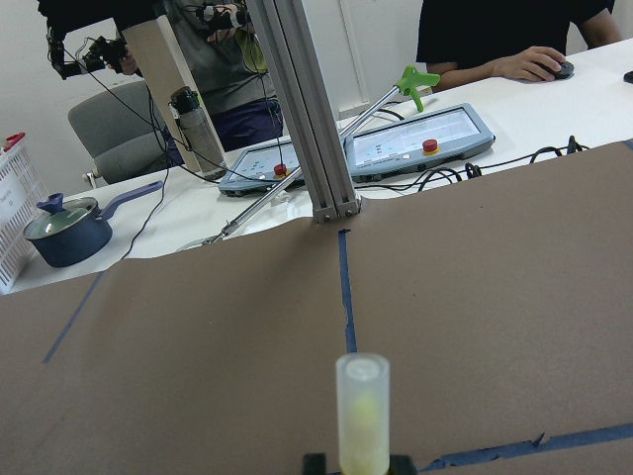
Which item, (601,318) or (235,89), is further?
(235,89)

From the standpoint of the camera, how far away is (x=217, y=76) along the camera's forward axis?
4.668ft

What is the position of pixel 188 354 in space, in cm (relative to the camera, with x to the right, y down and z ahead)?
(-14.6, 13.4, 51.8)

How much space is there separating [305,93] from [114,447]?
0.435 m

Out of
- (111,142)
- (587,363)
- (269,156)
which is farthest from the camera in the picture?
(111,142)

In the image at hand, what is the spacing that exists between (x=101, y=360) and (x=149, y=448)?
17.4 cm

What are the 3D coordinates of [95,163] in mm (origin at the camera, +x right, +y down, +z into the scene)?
(-1074, -350, 2211)

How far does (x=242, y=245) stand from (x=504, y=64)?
0.931m

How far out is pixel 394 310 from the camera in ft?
1.582

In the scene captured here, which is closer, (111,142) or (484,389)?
(484,389)

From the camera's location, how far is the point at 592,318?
1.328ft

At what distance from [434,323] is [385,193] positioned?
47.0 cm

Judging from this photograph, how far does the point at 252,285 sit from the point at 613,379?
15.63 inches

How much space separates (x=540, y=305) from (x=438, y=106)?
86.3cm

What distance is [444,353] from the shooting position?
1.375 ft

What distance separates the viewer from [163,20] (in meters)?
1.090

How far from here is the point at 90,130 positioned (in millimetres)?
2166

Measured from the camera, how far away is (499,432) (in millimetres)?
345

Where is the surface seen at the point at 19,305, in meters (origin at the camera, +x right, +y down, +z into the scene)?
(-0.476, 0.111, 0.728)

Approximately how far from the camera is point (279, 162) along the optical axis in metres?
1.095

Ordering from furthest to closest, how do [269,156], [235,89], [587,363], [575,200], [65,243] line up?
[235,89]
[269,156]
[65,243]
[575,200]
[587,363]

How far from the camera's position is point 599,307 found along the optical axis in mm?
413

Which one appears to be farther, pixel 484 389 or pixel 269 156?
pixel 269 156
